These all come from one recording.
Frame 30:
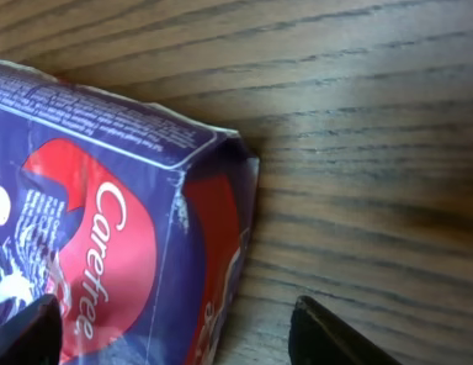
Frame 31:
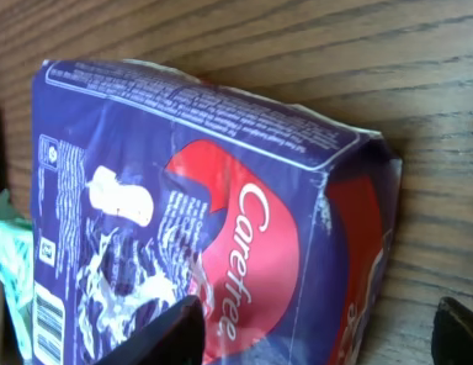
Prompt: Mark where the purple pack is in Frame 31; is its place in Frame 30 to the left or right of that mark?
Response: Left.

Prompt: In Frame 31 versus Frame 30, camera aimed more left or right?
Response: Left.

